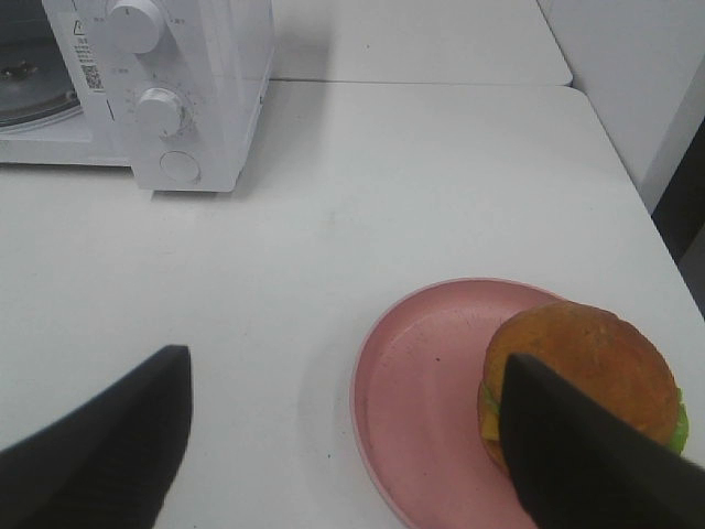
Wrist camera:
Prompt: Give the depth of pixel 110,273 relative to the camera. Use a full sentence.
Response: Pixel 110,273 appears at a camera distance of 46.8 centimeters.

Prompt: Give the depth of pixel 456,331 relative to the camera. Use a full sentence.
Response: Pixel 456,331 appears at a camera distance of 40.6 centimeters.

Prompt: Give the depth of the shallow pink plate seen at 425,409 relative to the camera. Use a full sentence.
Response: The shallow pink plate seen at 425,409 appears at a camera distance of 36.4 centimeters.

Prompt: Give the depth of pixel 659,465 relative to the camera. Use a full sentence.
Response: Pixel 659,465 appears at a camera distance of 7.9 centimeters.

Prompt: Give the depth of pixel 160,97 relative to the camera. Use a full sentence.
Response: Pixel 160,97 appears at a camera distance of 44.2 centimeters.

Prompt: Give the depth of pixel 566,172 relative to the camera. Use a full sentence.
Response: Pixel 566,172 appears at a camera distance of 55.7 centimeters.

